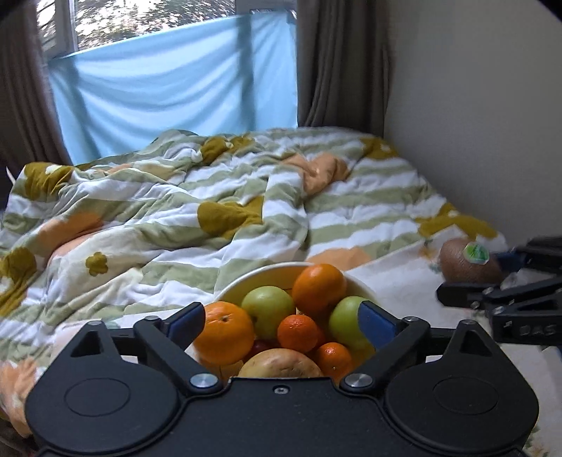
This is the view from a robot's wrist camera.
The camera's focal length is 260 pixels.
* **greater camera distance (the spot at (403, 84), the spot at (455, 107)):** the spot at (403, 84)
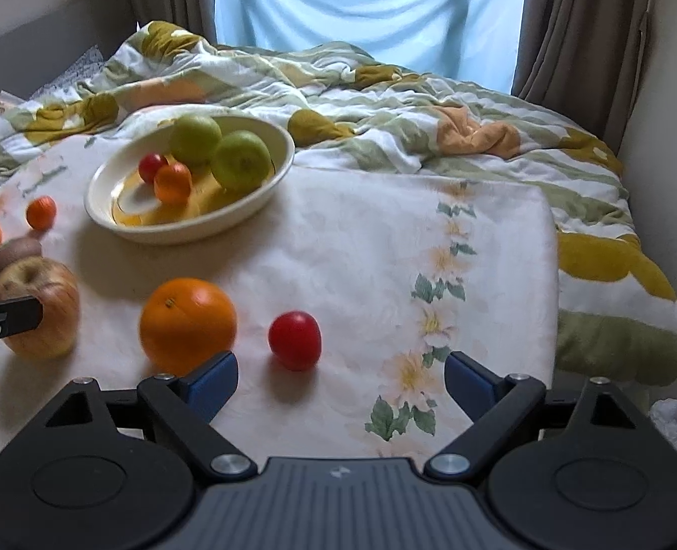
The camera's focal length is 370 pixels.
* **greater camera distance (the spot at (536, 218), the spot at (569, 326)):** the spot at (569, 326)
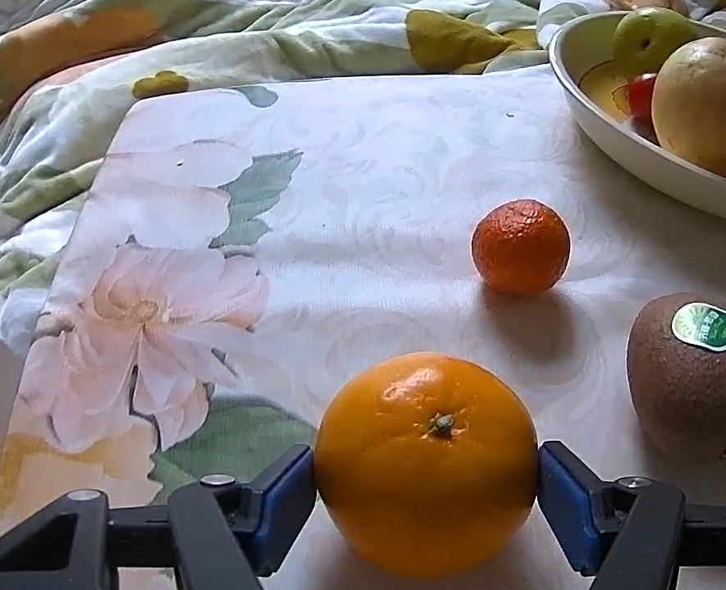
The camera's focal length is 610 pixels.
* **greater camera distance (the spot at (540, 324), the spot at (194, 578)):** the spot at (540, 324)
